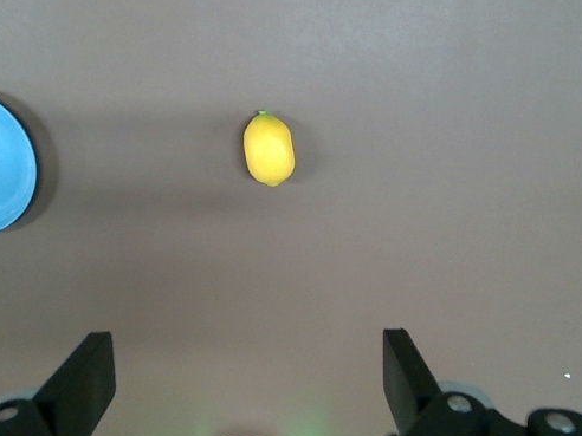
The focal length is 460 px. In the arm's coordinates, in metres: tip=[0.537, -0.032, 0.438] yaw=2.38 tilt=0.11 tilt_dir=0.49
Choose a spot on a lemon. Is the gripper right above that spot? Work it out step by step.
Lemon: at (267, 141)
Where the gripper would land: (278, 147)
Offset right in the image: about -0.012 m
Offset up in the image: about 0.007 m
Image right, in the arm's axes = (cos(yaw), sin(yaw)) = (cos(2.38), sin(2.38)) = (-0.724, 0.690)
Image up, in the arm's axes = (-sin(yaw), cos(yaw)) = (-0.690, -0.724)
Move = offset right * image right + offset up * image up = -0.012 * (-0.724, 0.690) + 0.007 * (-0.690, -0.724) = (0.004, -0.013) m
Goal = tip + move = (0.537, -0.032) + (0.004, -0.013) = (0.541, -0.045) m
Length of the move = sqrt(0.004^2 + (-0.013)^2) = 0.014 m
Lined up (within 0.02 m)? 0.014 < 0.02, so yes
